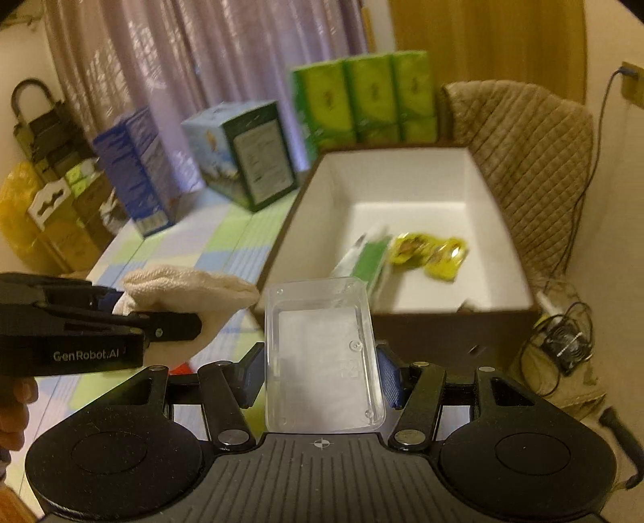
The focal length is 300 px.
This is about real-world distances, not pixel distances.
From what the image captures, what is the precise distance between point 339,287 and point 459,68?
62.4cm

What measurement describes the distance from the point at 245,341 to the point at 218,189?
45.8cm

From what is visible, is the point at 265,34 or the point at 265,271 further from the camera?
the point at 265,34

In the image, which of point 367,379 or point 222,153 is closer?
point 367,379

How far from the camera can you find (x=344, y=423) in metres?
0.110

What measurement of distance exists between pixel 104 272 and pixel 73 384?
0.308 meters

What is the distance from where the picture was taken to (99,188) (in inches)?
43.61

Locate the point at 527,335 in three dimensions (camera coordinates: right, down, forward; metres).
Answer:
(0.175, 0.048, 0.210)

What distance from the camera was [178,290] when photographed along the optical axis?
0.159 meters

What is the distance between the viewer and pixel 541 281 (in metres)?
0.702

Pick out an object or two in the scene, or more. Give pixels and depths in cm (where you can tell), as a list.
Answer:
- yellow packet (431,254): 39.9 cm
- open box (306,193): 39.9 cm
- clear plastic container (322,358)

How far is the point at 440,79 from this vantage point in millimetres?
500

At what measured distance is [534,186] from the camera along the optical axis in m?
0.573

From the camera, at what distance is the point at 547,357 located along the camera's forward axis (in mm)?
551

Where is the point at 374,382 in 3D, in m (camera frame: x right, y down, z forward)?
(0.022, 0.043, 0.118)

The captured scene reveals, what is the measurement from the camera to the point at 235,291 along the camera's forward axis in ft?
0.606

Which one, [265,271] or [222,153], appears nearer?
[265,271]

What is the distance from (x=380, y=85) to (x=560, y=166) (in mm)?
493
